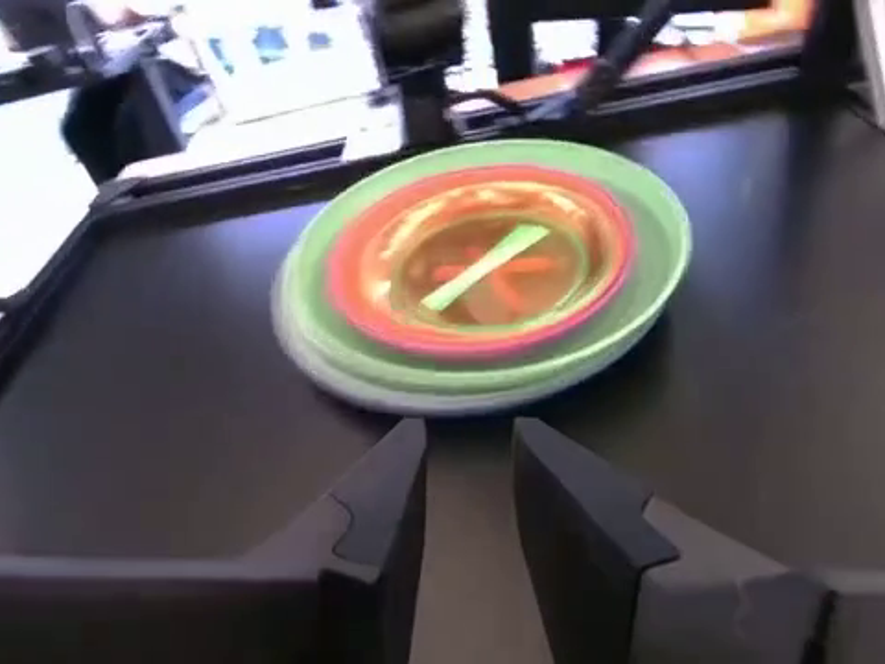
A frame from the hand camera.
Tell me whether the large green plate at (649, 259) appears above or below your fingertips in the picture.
above
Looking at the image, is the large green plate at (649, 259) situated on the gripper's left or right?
right
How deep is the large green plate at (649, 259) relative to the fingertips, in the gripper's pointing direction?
10.4in
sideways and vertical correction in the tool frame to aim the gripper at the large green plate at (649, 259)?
5.3in to the right / 0.9in down
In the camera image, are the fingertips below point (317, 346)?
yes
